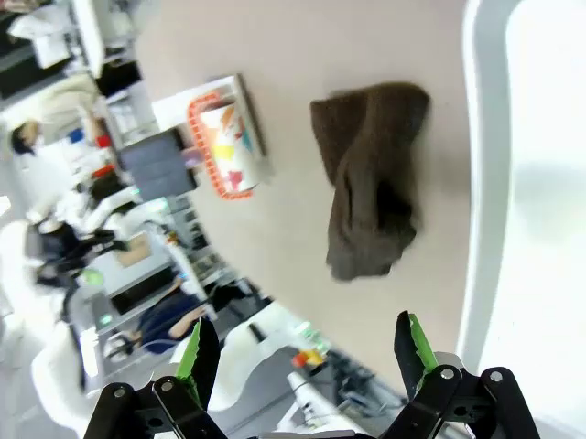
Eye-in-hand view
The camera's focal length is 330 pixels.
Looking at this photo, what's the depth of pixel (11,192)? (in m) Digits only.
3.39
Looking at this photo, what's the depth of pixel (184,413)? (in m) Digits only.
0.07
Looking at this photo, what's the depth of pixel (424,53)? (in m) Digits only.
0.18
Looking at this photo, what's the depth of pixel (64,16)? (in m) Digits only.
2.63
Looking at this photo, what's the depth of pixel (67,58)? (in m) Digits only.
3.53
